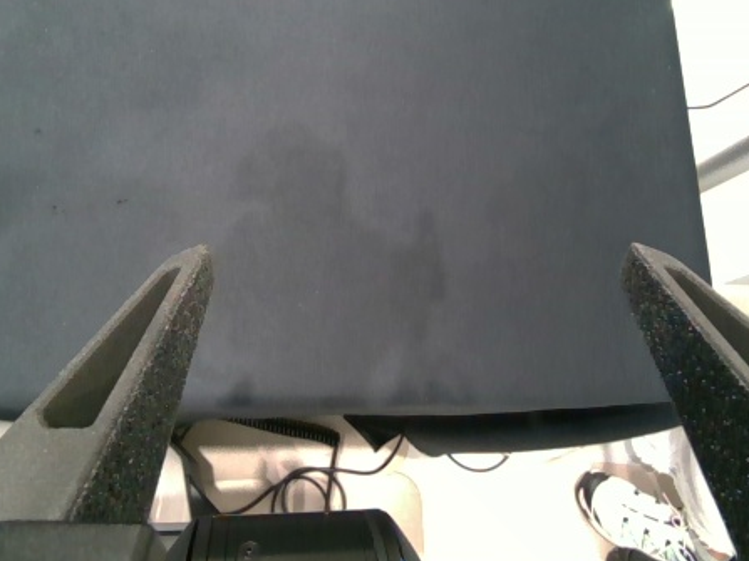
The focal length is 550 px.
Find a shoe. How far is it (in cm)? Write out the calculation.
Position in the image: (637, 521)
Endpoints: (625, 546), (652, 496)
Size in the image = sqrt((652 - 625)**2 + (546 - 496)**2) = 57 px
Real size ~ 11.2 cm
Depth = focal length * real size / size in the image = 550 * 11.2 / 57 = 108.1 cm
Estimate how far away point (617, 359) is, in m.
0.331
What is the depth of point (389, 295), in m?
0.313
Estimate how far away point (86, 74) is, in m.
0.304
